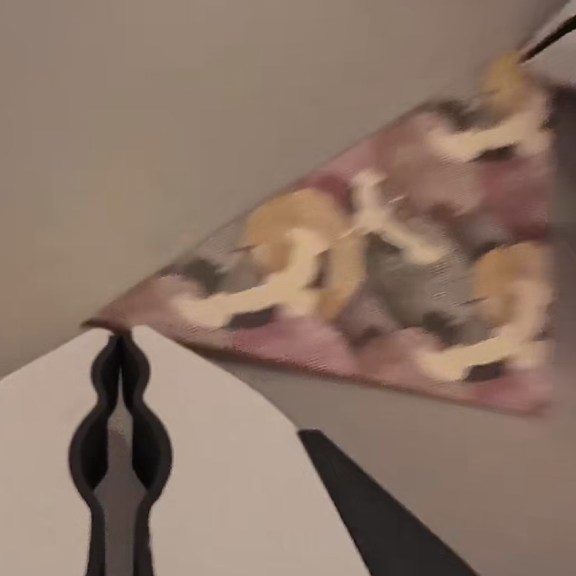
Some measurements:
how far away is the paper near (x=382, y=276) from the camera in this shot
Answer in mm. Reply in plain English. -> The depth is 218 millimeters.
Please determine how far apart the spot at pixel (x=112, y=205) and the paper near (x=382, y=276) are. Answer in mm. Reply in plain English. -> ~92 millimeters
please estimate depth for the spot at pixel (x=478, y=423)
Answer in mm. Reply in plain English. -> I'd say 212 millimeters.
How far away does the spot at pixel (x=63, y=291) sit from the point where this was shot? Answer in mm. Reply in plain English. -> That's 177 millimeters.
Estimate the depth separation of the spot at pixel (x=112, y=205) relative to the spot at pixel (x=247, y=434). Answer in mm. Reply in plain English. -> 100 millimeters behind.
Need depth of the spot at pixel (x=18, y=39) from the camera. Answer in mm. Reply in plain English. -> Depth: 201 millimeters.
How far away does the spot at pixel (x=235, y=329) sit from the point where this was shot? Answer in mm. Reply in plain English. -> 193 millimeters from the camera.
